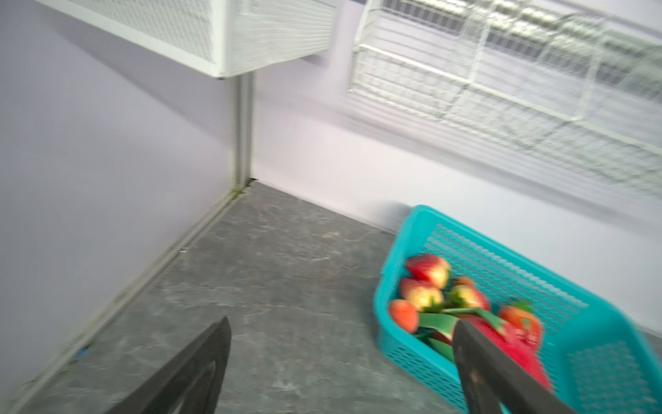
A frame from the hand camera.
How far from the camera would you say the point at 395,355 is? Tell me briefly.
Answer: Looks like 29.7 cm.
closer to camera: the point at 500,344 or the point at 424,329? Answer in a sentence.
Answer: The point at 500,344 sits closer.
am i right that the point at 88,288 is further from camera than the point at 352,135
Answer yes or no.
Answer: No.
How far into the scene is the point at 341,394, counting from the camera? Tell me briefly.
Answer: Depth: 28.0 cm.
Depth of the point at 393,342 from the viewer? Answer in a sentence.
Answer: The depth is 28.3 cm.
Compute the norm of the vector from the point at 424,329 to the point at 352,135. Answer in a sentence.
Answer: The distance is about 33.2 cm.
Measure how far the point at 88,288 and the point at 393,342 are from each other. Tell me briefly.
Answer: About 34.5 cm apart.
